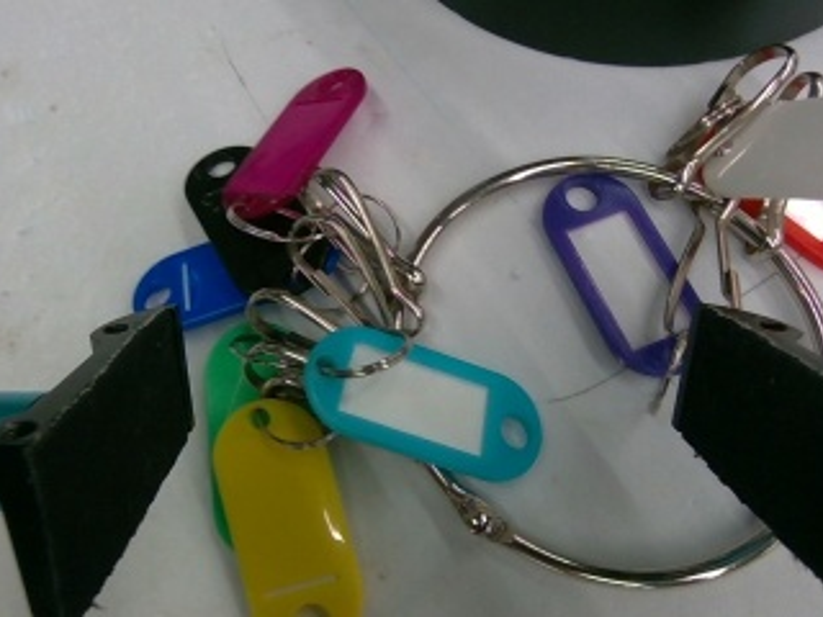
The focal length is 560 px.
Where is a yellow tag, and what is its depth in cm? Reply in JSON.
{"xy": [276, 479], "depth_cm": 10.4}
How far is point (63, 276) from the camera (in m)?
0.134
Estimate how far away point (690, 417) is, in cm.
8.7
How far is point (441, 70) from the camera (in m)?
0.139
